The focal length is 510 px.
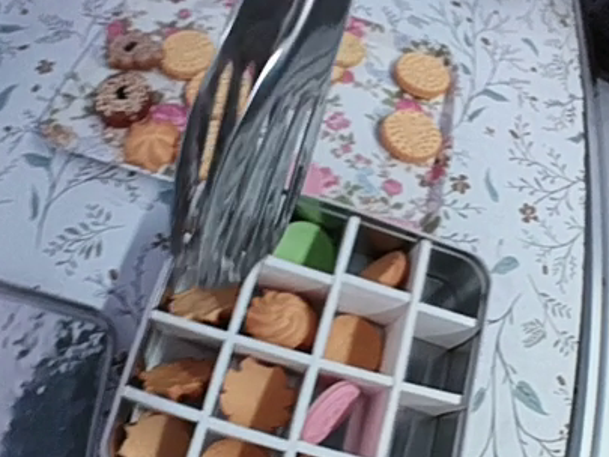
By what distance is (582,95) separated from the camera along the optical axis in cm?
47.1

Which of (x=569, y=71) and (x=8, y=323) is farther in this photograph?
(x=569, y=71)

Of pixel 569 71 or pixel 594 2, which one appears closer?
pixel 569 71

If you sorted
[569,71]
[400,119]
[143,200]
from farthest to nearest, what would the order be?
[569,71], [400,119], [143,200]

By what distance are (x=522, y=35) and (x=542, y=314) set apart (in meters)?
0.314

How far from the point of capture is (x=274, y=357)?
26.6 cm

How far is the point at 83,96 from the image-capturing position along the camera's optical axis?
1.189ft

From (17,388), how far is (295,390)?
0.171 m

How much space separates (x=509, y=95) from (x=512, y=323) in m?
0.223

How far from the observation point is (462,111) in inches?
16.58

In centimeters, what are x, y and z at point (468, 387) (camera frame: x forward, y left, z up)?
(26.6, -9.1, -8.8)

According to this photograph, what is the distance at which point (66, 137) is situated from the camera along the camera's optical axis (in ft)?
1.135

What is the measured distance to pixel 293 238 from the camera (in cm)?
31.3

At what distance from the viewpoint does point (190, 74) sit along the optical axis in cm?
37.7

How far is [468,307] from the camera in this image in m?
0.310

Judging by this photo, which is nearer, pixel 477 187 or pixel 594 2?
pixel 477 187

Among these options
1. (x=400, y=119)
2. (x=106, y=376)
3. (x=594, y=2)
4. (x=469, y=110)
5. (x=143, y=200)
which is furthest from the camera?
(x=594, y=2)

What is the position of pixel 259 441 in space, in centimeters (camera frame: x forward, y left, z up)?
(23.6, 2.3, -10.4)

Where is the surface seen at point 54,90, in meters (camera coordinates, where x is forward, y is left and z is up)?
(0.367, 0.198, 0.111)

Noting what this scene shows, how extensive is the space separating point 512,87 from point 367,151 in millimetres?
181

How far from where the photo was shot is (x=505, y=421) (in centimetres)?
30.9

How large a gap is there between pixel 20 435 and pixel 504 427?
0.309 metres
